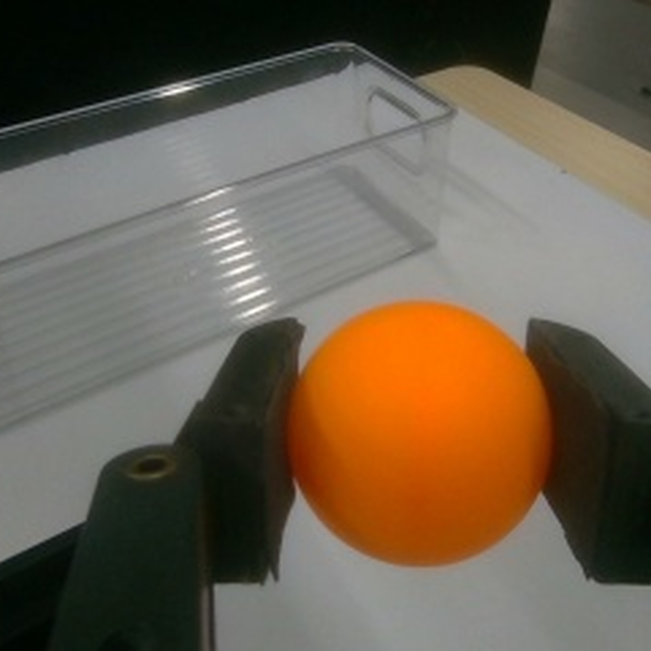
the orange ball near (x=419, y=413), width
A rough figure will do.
4 centimeters.
